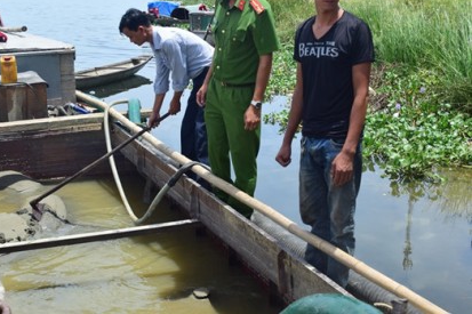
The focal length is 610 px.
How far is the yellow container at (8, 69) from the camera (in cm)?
641.4
